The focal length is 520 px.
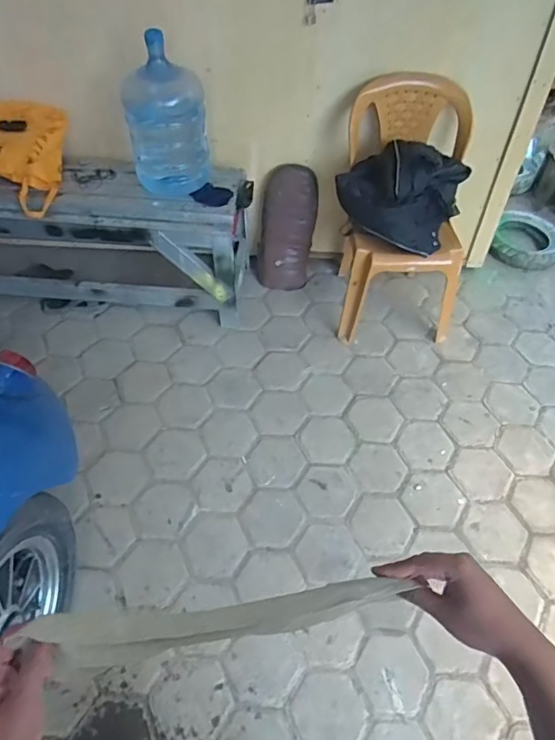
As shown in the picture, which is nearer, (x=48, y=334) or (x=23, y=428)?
(x=23, y=428)

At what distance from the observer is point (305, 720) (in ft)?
4.309

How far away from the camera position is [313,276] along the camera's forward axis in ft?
7.681

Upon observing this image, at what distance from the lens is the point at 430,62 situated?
67.99 inches

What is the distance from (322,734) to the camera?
1.291 meters

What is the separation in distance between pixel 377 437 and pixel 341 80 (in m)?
1.231

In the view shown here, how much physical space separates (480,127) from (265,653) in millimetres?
1830

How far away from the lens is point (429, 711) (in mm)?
1330

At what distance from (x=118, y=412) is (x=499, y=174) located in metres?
1.698

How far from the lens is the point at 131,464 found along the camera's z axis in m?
1.755

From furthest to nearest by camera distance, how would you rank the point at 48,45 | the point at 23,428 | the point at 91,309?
1. the point at 91,309
2. the point at 48,45
3. the point at 23,428

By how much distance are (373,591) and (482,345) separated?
5.983 ft

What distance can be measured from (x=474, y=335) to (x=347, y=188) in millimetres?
859

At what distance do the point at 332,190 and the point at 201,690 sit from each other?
176.7cm

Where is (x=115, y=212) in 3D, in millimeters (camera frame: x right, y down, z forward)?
(-557, -543, 1805)

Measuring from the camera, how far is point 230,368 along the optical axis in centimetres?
203.3

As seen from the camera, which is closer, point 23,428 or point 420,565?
point 420,565

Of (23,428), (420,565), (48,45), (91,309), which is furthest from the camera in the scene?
(91,309)

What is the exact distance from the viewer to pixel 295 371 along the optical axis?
6.700ft

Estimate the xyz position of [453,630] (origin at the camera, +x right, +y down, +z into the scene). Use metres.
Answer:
(0.176, 0.259, 0.521)

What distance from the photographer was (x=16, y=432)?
1.155 meters

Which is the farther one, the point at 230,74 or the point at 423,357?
the point at 423,357

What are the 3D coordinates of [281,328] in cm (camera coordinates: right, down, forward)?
(1.8, -17.2, 217.8)
